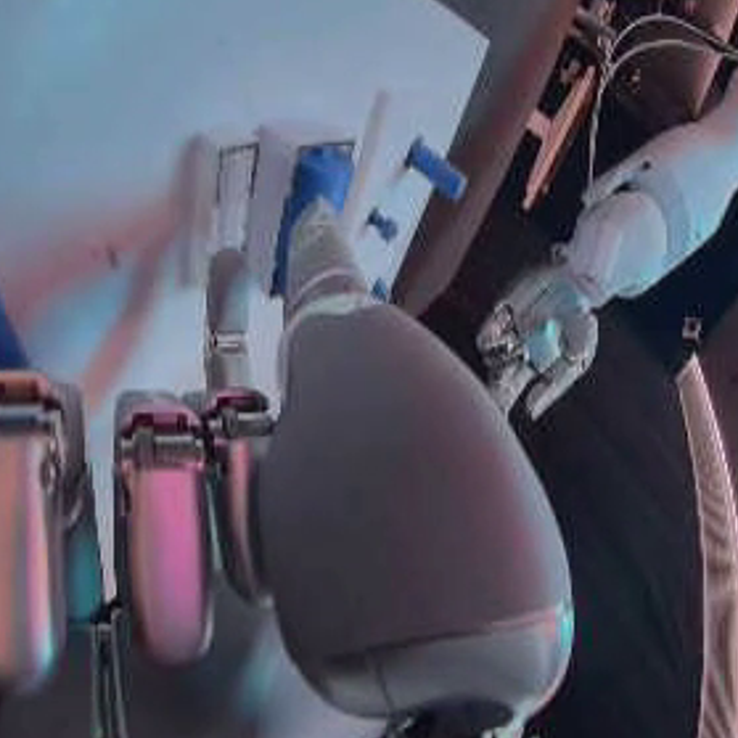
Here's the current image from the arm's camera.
> Please determine whether pixel (x=551, y=120) is closer to the camera than pixel (x=273, y=46). Return a boolean.
false
> Who's farther from the camera here, pixel (x=564, y=104) or pixel (x=257, y=178)?
pixel (x=564, y=104)
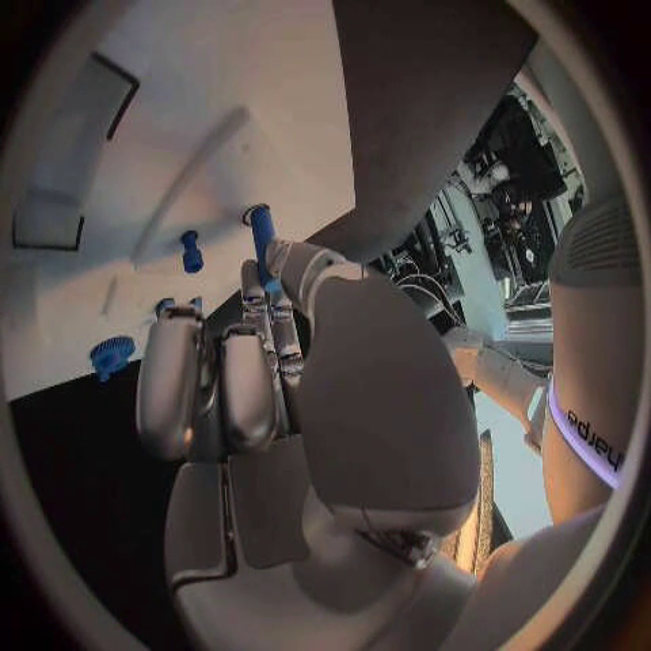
> Please determine whether pixel (x=170, y=300) is closer to the camera than the smaller blue peg at (x=191, y=250). Return a boolean.
false
> Who's farther from the camera here, pixel (x=337, y=198) or pixel (x=200, y=221)?
pixel (x=337, y=198)
